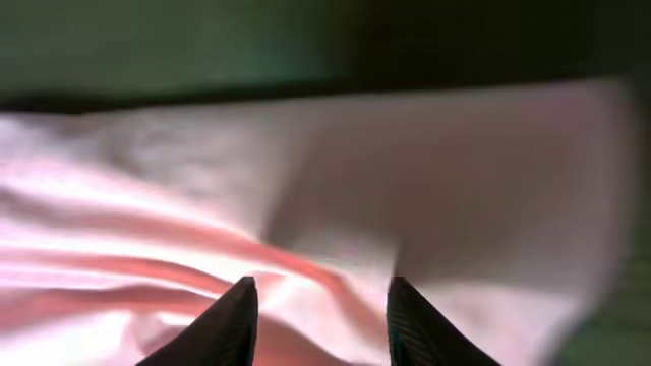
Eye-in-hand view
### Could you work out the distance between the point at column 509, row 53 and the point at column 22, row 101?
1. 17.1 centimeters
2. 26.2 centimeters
1. 17.1 centimeters

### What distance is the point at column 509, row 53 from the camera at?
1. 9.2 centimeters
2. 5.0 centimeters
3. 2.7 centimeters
1. 9.2 centimeters

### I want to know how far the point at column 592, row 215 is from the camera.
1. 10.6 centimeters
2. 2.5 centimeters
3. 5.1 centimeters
1. 10.6 centimeters

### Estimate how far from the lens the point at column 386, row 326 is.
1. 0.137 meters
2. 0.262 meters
1. 0.137 meters

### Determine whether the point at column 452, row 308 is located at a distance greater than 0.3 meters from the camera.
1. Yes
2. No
2. No

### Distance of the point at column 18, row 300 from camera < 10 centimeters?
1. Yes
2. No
2. No

